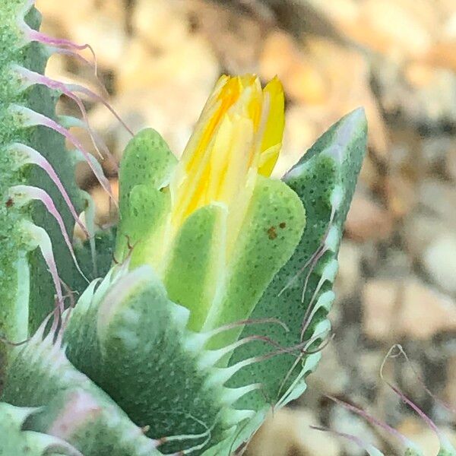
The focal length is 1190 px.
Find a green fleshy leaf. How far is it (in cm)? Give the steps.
Position in the image: (288, 285)
Edge pixels: (249, 433), (354, 112)
Span in pixels = sqrt((354 - 249)^2 + (433 - 112)^2) = 338 px
True span: about 3.4 cm
Distance from the camera = focal length * true span / span in pixels = 1190 * 3.4 / 338 = 12.0 cm
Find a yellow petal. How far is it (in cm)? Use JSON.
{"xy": [273, 125], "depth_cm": 11.0}
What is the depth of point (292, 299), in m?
0.12
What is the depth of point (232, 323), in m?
0.11
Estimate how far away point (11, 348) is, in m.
0.11
